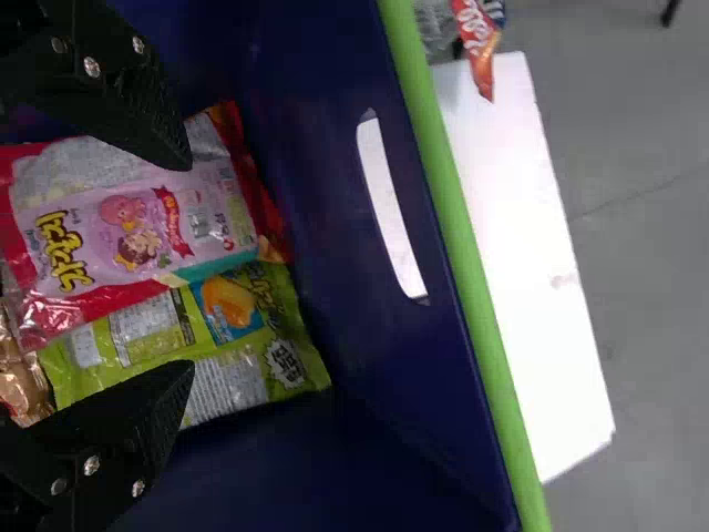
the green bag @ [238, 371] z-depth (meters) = 0.415
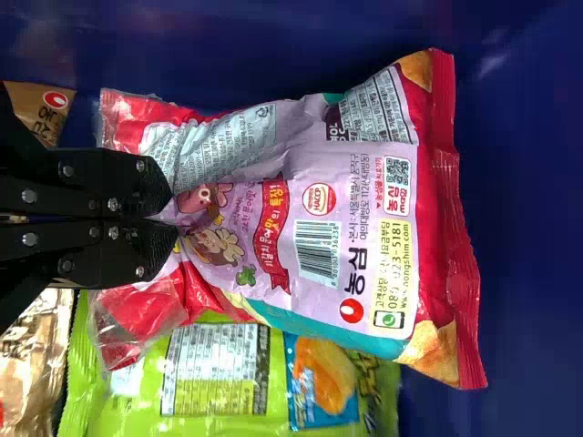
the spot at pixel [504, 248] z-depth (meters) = 0.192
